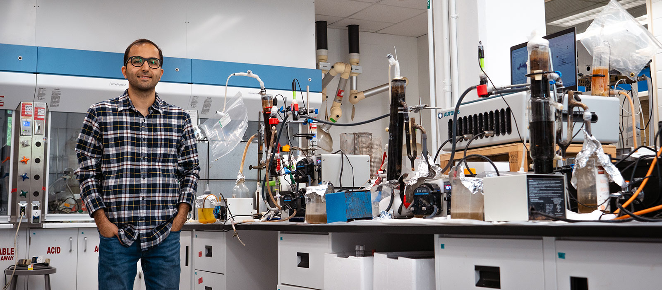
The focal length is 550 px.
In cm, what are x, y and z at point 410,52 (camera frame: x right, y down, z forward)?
(101, -117, 700)

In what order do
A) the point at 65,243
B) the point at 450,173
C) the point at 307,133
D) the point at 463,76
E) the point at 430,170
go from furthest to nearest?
1. the point at 65,243
2. the point at 463,76
3. the point at 307,133
4. the point at 430,170
5. the point at 450,173

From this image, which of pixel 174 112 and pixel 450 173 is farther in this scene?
pixel 174 112

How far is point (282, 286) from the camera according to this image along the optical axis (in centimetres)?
222

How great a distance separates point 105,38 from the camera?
183 inches

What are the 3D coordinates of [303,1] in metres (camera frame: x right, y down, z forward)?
(-0.27, -1.44, 5.50)

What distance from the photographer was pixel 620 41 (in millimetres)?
2305

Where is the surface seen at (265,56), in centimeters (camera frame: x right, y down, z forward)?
(-63, -84, 524)

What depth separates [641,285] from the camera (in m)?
1.05

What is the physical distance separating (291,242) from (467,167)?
0.77 metres

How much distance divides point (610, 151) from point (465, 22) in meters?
1.51

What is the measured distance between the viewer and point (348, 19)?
248 inches

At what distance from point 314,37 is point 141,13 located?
168 cm

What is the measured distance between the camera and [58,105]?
449cm

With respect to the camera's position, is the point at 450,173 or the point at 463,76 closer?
the point at 450,173

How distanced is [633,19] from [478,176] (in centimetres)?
111

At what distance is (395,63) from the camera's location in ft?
6.84

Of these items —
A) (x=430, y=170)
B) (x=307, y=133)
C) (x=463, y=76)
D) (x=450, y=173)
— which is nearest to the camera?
(x=450, y=173)

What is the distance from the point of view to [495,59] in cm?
328

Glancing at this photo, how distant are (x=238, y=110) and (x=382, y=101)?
3340 millimetres

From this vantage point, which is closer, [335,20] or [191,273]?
[191,273]

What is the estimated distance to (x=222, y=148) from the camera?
3.71 m

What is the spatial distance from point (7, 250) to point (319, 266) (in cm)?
316
